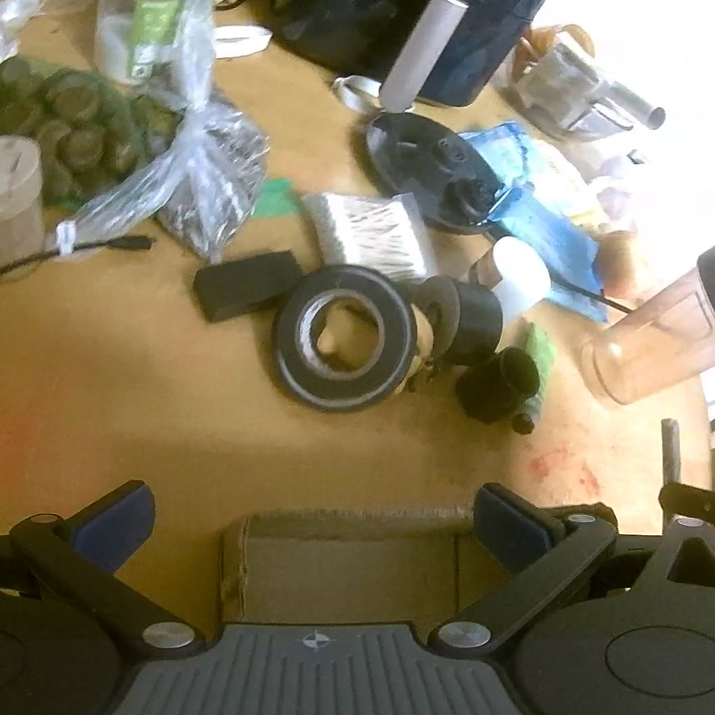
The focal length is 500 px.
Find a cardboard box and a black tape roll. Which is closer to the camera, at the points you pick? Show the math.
Cardboard box: pixel (310, 565), depth ≈ 22.4 cm
Black tape roll: pixel (328, 389), depth ≈ 26.0 cm
Compare the depths: 22.4 < 26.0
Closer: cardboard box
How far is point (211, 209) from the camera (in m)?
0.271
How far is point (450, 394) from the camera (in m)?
0.303
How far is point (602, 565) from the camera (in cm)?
8.0
